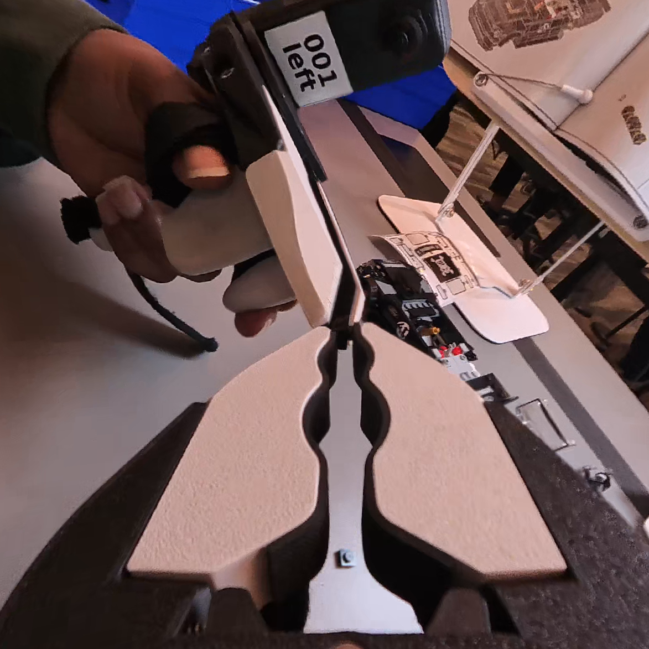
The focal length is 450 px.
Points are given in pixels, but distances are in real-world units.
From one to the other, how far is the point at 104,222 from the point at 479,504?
0.193 metres

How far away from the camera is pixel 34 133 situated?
22.6 cm

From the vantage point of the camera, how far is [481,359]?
41.4cm

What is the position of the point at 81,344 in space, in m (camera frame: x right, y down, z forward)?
(-0.122, 0.012, 0.232)

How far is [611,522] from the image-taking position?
66 mm

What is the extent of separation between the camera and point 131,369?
0.772 feet

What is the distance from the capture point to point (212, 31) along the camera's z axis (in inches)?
7.00

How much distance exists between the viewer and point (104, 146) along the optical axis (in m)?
0.214

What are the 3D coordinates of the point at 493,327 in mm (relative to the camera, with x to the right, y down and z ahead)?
(180, 7, 463)

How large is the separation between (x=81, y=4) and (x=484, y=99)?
0.339 m

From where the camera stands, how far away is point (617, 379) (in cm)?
54.9

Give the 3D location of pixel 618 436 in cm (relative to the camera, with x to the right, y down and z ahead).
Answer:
(31.6, 12.3, 45.1)

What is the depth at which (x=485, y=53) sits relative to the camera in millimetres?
415

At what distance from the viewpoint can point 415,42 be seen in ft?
0.685
